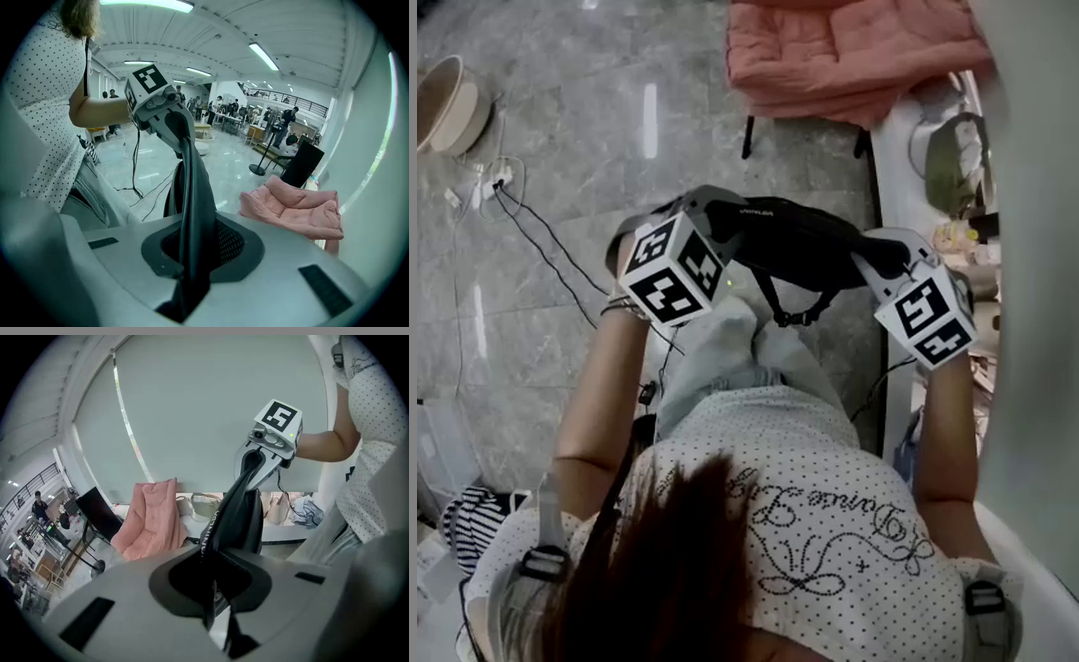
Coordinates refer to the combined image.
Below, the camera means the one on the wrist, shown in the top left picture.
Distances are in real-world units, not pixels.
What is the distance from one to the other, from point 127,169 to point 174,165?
915mm

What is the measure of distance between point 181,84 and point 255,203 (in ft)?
23.227

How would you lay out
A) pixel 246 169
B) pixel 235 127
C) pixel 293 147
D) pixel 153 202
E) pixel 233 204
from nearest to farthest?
pixel 153 202 → pixel 233 204 → pixel 246 169 → pixel 293 147 → pixel 235 127

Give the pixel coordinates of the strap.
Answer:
[191,205]

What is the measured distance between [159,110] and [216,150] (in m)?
2.566

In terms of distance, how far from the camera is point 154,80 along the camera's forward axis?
0.133 m

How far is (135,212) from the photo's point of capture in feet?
3.210

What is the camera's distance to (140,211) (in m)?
1.011

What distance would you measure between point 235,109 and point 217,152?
3571mm

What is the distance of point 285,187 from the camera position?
0.846 metres

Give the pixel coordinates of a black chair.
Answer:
(303,162)

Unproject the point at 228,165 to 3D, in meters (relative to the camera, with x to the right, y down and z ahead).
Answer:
(0.515, 0.055, 2.142)

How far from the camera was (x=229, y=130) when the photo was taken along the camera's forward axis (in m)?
4.668

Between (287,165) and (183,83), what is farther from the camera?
(183,83)

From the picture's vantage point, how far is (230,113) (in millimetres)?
4548

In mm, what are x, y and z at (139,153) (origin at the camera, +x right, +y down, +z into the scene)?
(-1517, -224, 1981)

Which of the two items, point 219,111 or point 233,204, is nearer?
point 233,204

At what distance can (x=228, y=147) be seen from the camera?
3.016 m

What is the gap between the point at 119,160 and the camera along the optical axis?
168.8 cm
